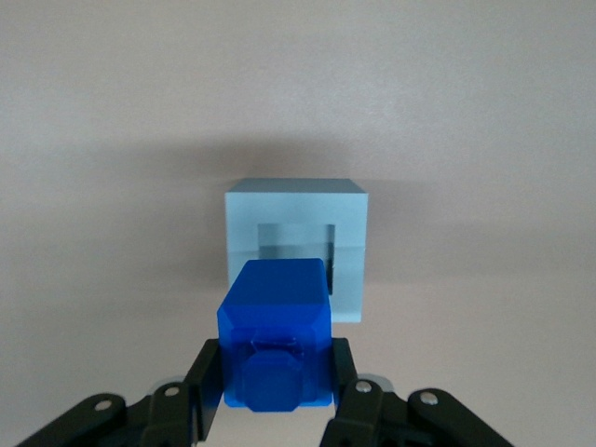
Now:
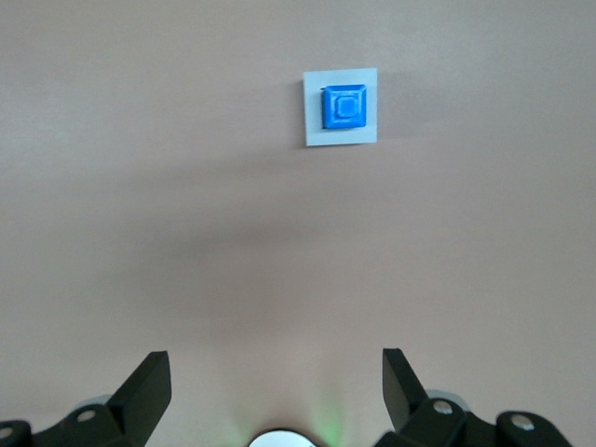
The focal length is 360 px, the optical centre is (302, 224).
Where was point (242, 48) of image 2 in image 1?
[134, 116]
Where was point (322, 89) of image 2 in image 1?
[257, 221]
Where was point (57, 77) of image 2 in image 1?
out of view
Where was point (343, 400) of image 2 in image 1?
out of view
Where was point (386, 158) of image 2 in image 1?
[365, 310]
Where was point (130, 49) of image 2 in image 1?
out of view
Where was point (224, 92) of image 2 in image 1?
[100, 185]
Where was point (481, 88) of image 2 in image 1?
[525, 217]
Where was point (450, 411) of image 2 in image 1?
on the gripper
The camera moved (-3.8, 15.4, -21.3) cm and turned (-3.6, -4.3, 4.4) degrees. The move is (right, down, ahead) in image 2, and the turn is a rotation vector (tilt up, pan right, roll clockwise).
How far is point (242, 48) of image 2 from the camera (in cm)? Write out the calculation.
Match in image 1: (134, 116)
Lens distortion: small
Corrected for the turn = (134, 116) rotated by (3.6, 4.3, -4.4) degrees = (154, 107)
Disparity in x = 154 − 242 = -88 px
Pixels from centre = 154 − 302 = -148 px
Depth = (focal length × move right − pixels from centre × move ahead) ÷ disparity = (360 × (-3.8) − (-148) × (-21.3)) ÷ (-88) = (-1368 − 3152.4) ÷ (-88) = -4520.4 ÷ (-88) = 51.4 cm
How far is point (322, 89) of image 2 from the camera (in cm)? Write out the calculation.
Match in image 1: (257, 221)
Lens distortion: small
Corrected for the turn = (257, 221) rotated by (3.6, 4.3, -4.4) degrees = (283, 201)
Disparity in y = 201 − 89 = 112 px
Pixels from centre = 201 − 224 = -23 px
Depth = (focal length × move down − pixels from centre × move ahead) ÷ disparity = (360 × 15.4 − (-23) × (-21.3)) ÷ 112 = (5544 − 489.9) ÷ 112 = 5054.1 ÷ 112 = 45.1 cm
